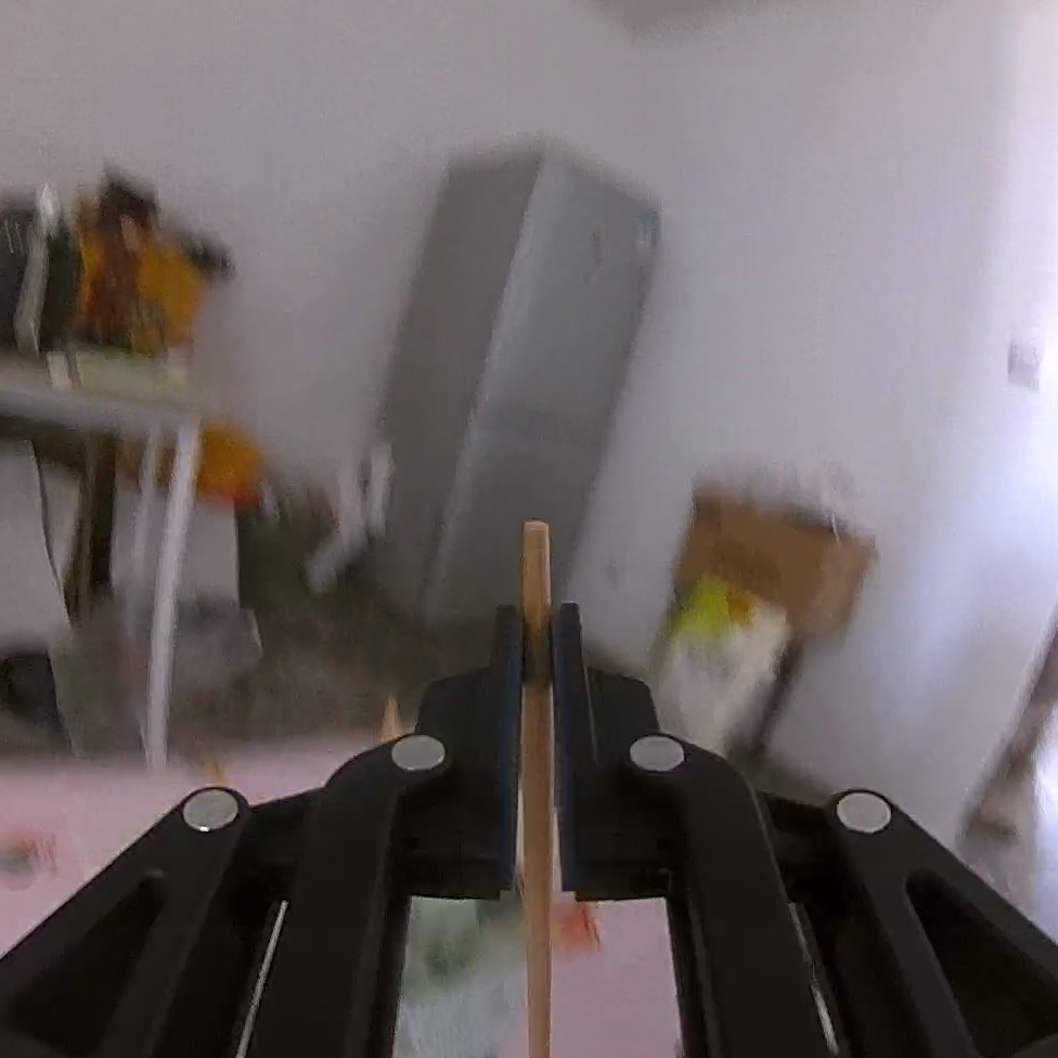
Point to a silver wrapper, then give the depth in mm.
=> I can't spot any silver wrapper.
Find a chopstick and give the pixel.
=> (536, 813)
